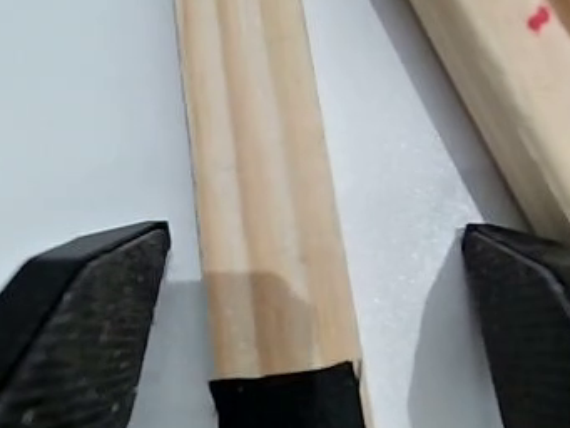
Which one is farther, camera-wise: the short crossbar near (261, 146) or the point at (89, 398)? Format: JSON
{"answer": "short crossbar near (261, 146)"}
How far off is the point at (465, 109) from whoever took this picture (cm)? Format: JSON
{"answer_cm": 10.7}
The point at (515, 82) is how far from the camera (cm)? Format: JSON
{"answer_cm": 8.8}
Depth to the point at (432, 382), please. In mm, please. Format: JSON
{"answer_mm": 93}
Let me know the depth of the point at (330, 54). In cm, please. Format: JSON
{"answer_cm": 11.4}
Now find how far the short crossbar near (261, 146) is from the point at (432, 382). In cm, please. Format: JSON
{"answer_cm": 5.5}
